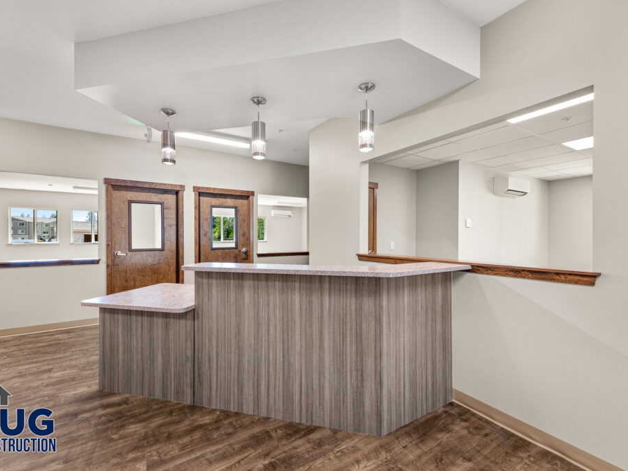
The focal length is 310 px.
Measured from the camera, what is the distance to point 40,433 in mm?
1827

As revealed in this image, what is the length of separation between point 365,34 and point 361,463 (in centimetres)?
240

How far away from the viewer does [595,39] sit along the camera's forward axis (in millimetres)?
1692

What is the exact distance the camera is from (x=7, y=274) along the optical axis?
363 centimetres

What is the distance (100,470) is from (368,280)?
5.73 feet

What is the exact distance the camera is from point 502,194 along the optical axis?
4.56 metres

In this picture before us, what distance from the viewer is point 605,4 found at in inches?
65.1

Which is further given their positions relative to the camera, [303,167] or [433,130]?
[303,167]

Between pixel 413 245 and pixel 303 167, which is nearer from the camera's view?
pixel 413 245

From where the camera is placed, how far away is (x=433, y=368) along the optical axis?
224 cm

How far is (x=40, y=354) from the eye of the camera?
308cm

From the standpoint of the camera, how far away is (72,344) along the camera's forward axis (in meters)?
3.39

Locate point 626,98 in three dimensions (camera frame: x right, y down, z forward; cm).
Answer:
(153, -67, 158)

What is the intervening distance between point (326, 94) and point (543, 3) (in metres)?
1.42

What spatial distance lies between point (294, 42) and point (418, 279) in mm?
1723

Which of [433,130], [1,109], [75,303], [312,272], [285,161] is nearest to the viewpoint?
[312,272]

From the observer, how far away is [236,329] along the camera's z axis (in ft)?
6.90

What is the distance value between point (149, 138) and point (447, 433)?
173 inches

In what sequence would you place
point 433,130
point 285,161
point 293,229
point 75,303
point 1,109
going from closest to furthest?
point 433,130, point 1,109, point 75,303, point 285,161, point 293,229

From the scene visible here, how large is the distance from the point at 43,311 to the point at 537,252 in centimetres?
748

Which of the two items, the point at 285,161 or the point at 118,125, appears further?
the point at 285,161

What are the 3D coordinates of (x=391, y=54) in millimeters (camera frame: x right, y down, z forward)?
(478, -1124, 1929)

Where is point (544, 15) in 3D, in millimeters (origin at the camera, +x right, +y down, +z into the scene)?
(1392, -1333, 1924)
